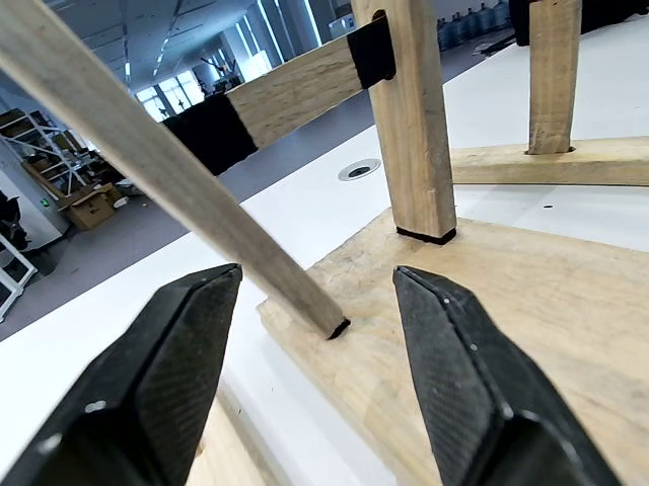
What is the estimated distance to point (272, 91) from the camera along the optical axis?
0.404ft

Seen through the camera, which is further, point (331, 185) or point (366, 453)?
point (331, 185)

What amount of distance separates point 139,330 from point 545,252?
0.569 ft

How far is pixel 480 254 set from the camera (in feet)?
0.55

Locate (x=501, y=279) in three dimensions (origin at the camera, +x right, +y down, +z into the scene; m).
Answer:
(0.086, 0.010, 0.149)

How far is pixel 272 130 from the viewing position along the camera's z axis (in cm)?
12.6

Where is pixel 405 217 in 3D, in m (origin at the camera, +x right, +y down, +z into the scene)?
(0.052, -0.027, 0.197)

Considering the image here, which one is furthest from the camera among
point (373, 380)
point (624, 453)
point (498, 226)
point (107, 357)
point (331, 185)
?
point (331, 185)

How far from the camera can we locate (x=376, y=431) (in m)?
0.12

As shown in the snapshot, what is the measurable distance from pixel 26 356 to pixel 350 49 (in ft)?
1.40

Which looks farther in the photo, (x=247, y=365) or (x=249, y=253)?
(x=247, y=365)

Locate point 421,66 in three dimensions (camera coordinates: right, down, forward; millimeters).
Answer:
(46, -91, 146)

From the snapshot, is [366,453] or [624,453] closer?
[624,453]

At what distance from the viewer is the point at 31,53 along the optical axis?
0.08m

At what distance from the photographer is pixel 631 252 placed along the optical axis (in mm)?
135

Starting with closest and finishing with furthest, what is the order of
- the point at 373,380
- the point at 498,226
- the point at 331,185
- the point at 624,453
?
the point at 624,453
the point at 373,380
the point at 498,226
the point at 331,185

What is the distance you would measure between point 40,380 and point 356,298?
0.31 metres

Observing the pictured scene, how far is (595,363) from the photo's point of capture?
0.10 metres

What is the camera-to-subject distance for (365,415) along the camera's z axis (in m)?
0.12

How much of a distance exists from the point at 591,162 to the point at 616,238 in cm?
6.7

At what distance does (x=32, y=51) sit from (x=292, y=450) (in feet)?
0.56

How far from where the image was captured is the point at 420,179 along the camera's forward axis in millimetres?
173

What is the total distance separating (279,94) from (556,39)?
194mm
